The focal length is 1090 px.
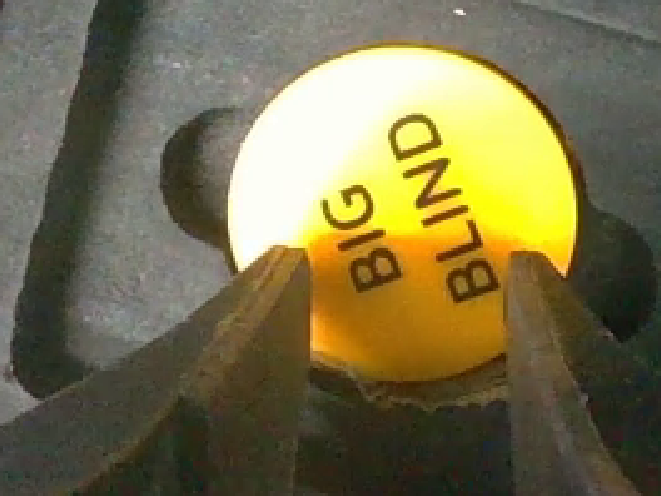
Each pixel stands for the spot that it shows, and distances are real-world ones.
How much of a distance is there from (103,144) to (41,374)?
0.032 m

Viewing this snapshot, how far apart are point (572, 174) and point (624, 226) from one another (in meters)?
0.011

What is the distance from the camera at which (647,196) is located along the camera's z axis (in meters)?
0.143

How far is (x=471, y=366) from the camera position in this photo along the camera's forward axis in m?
0.147

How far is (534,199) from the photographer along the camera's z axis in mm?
143

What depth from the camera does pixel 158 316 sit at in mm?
157

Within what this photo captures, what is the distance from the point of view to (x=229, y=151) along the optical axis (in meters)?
0.156

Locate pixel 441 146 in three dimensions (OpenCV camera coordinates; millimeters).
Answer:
(15, -14, 143)

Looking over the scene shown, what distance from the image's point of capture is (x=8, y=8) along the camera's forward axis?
0.463 feet

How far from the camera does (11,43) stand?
0.142 meters

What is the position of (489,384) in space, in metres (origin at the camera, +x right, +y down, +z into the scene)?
(0.022, 0.018, 0.147)

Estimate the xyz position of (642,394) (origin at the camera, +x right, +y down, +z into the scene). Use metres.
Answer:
(0.027, 0.012, 0.092)

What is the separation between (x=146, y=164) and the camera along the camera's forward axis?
0.153 m

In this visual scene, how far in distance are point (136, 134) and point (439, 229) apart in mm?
44

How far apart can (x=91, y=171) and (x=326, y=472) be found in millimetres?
51

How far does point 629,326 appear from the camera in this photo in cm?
14.8
